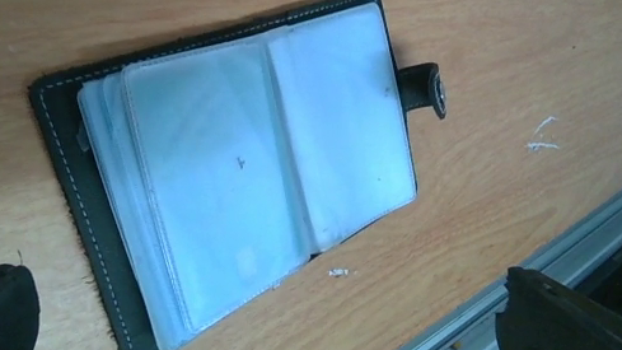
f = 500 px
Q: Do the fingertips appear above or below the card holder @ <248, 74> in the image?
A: Below.
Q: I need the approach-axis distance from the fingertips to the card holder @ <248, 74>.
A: 10 cm.
